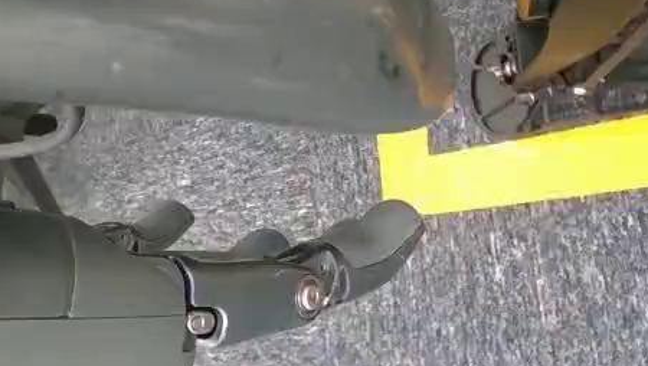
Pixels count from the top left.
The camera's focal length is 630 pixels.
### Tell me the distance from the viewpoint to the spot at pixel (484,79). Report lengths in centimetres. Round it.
66

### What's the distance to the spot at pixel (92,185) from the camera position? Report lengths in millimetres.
1061

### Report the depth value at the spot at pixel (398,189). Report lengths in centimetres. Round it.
72

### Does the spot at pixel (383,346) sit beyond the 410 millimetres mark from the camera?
yes

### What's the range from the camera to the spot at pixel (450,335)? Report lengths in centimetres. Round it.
68

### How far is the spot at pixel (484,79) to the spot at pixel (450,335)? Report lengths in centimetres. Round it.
27

